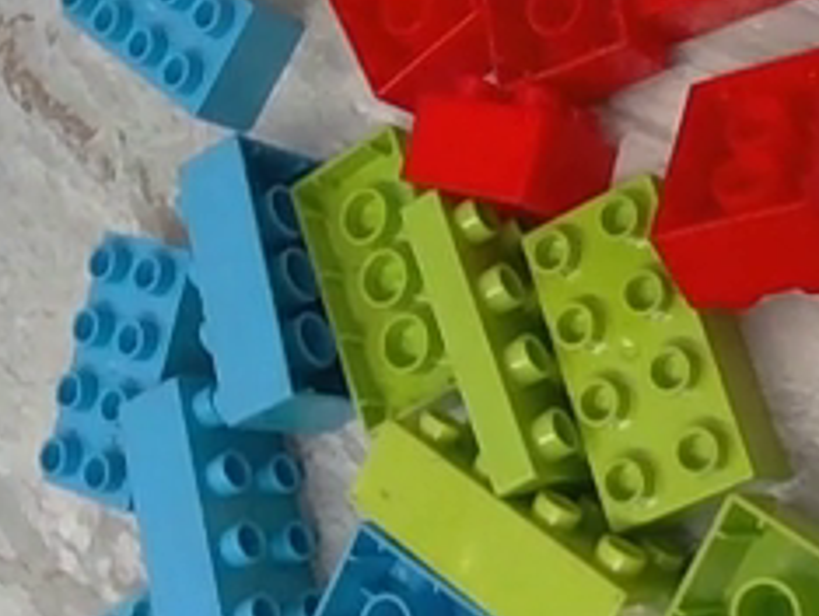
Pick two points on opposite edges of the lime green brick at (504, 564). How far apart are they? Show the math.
Real size ≈ 2.4 cm
Endpoints: (481, 607), (546, 491)
Apparent size = sqrt((546 - 481)^2 + (607 - 491)^2) = 133 px
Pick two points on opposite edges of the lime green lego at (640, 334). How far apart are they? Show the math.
Real size ≈ 6.1 cm
Endpoints: (592, 201), (701, 501)
Apparent size = sqrt((701 - 592)^2 + (501 - 201)^2) = 319 px
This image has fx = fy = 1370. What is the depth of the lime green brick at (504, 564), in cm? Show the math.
Distance from the camera = focal length * real size / apparent size = 1370 * 2.4 / 133 = 24.7 cm
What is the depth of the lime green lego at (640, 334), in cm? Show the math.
Distance from the camera = focal length * real size / apparent size = 1370 * 6.1 / 319 = 26.2 cm
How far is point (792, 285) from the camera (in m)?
0.248
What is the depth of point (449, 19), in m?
0.298
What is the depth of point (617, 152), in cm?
29.3
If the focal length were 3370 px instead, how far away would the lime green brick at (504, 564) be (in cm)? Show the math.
Distance from the camera = focal length * real size / apparent size = 3370 * 2.4 / 133 = 60.8 cm
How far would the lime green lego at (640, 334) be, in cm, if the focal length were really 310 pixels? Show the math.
Distance from the camera = focal length * real size / apparent size = 310 * 6.1 / 319 = 5.9 cm
